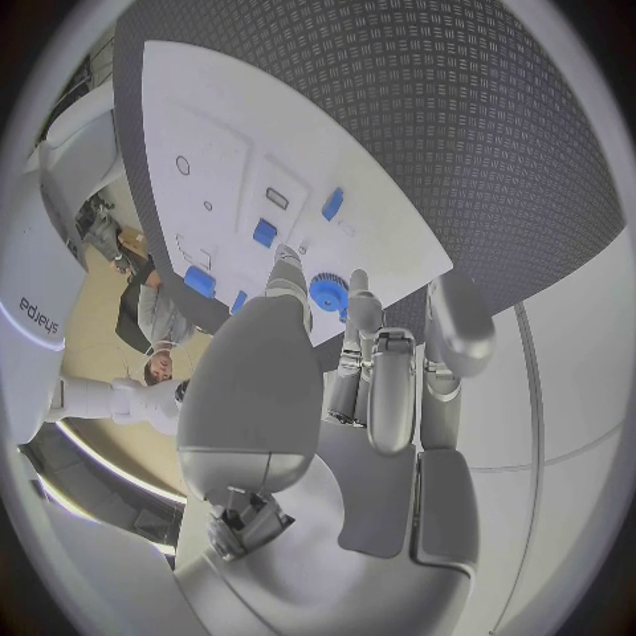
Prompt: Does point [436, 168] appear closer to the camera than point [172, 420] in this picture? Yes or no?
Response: yes

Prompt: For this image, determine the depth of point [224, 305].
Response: 39.7 cm

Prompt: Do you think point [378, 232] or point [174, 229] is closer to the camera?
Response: point [378, 232]

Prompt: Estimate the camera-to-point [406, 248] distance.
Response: 17.1 cm

